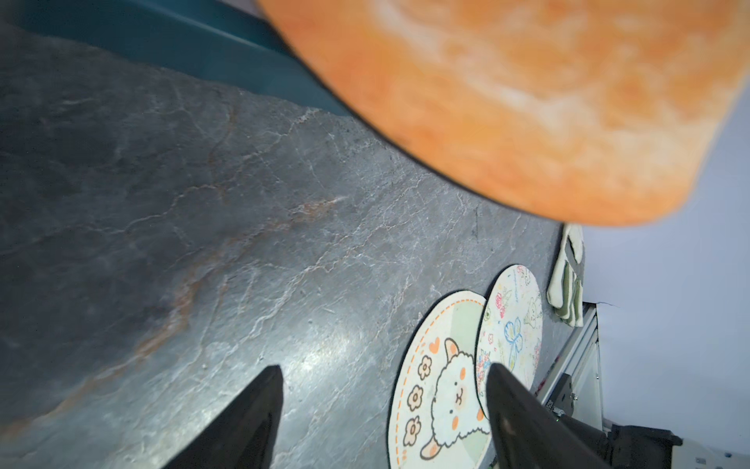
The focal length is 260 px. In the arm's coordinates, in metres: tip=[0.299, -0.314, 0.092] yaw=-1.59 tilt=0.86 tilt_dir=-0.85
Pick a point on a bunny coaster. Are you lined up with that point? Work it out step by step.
Bunny coaster: pixel (509, 344)
Spot straight below the gripper: (294, 332)
Offset right in the picture ≈ 0.257 m
Offset up in the picture ≈ -0.059 m
Picture right, in the arm's axes = (cos(yaw), sin(yaw)) = (cos(-1.59), sin(-1.59)) = (-0.019, -1.000)
Picture up, in the arm's axes = (-sin(yaw), cos(yaw)) = (1.000, -0.019)
Move = offset right × picture right + offset up × picture up = 0.257 × (-0.019, -1.000) + (-0.059) × (1.000, -0.019) = (-0.064, -0.256) m
Target = tip + move = (0.299, -0.314) + (-0.064, -0.256) = (0.235, -0.570) m
Length of the move = √((-0.064)² + (-0.256)²) = 0.264 m
Lined up (within 0.02 m)? 0.264 ≥ 0.02, so no
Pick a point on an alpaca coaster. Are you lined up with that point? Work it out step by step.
Alpaca coaster: pixel (438, 425)
Spot straight below the gripper: (294, 332)
Offset right in the picture ≈ 0.132 m
Offset up in the picture ≈ -0.098 m
Picture right, in the arm's axes = (cos(yaw), sin(yaw)) = (cos(-1.59), sin(-1.59)) = (-0.019, -1.000)
Picture up, in the arm's axes = (-sin(yaw), cos(yaw)) = (1.000, -0.019)
Move = offset right × picture right + offset up × picture up = 0.132 × (-0.019, -1.000) + (-0.098) × (1.000, -0.019) = (-0.101, -0.130) m
Target = tip + move = (0.299, -0.314) + (-0.101, -0.130) = (0.198, -0.444) m
Length of the move = √((-0.101)² + (-0.130)²) = 0.165 m
Lined up (within 0.02 m)? 0.165 ≥ 0.02, so no
